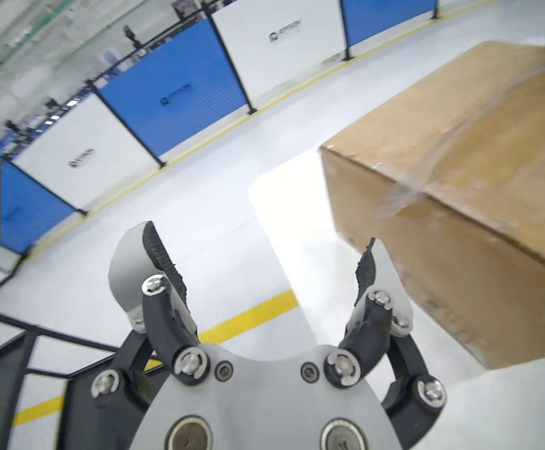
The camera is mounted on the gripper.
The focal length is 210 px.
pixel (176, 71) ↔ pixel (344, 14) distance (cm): 205.5
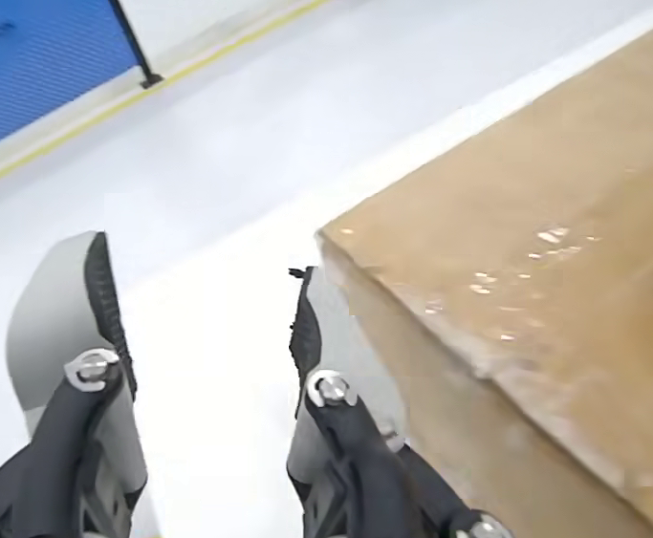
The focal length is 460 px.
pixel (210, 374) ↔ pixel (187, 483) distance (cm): 9.6
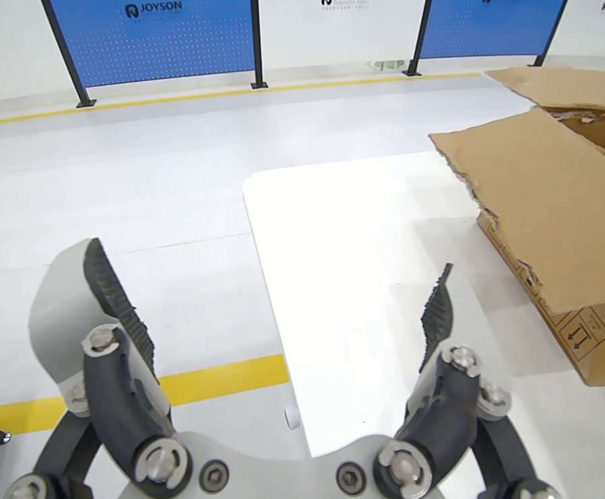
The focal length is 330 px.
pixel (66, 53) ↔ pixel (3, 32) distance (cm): 41.7
